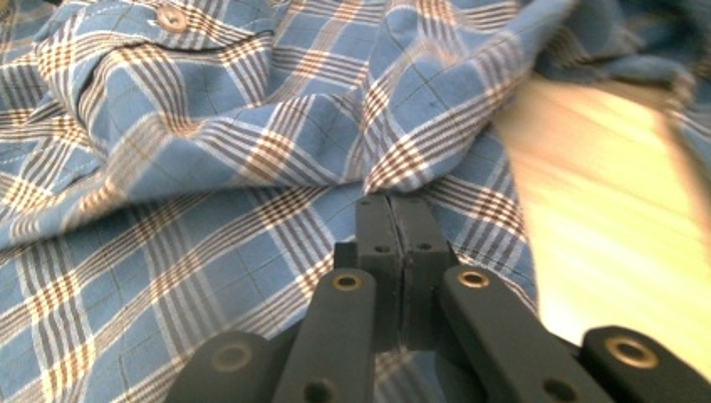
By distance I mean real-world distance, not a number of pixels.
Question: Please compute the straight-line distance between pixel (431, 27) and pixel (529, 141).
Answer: 6.1 cm

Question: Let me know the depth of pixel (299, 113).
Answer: Its depth is about 12.7 cm.

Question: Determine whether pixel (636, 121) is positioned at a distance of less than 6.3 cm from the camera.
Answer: Nope

